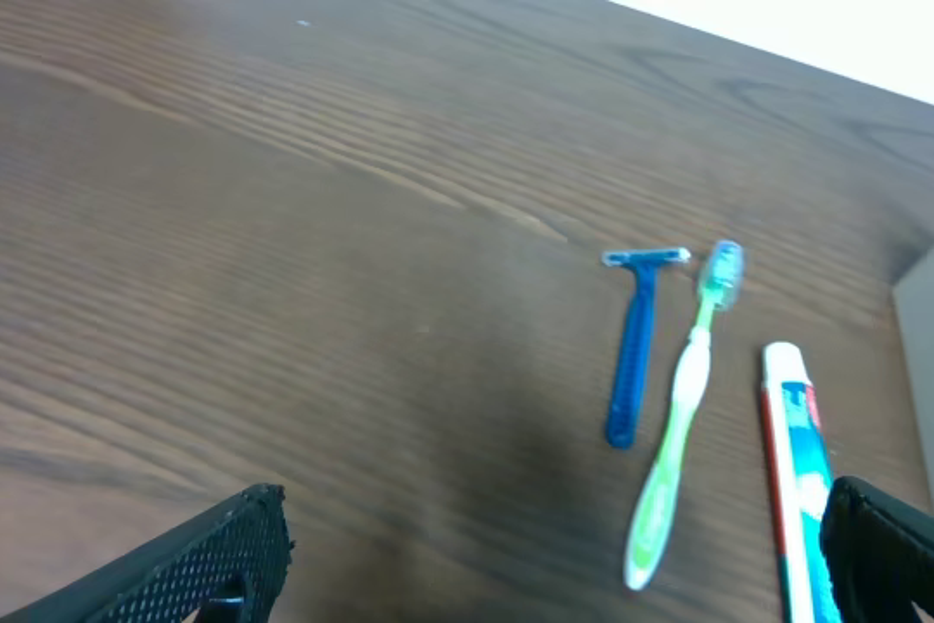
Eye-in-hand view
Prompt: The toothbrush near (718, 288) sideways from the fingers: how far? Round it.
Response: Probably 9cm to the right.

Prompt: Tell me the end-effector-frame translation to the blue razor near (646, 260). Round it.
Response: Move the gripper 6cm to the right, 4cm down and 21cm forward.

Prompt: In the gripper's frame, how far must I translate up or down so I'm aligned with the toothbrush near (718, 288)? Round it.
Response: You'd move 5cm down.

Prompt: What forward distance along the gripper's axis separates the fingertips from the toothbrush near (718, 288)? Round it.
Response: 20cm or so.

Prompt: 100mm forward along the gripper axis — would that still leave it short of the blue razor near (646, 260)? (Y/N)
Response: Y

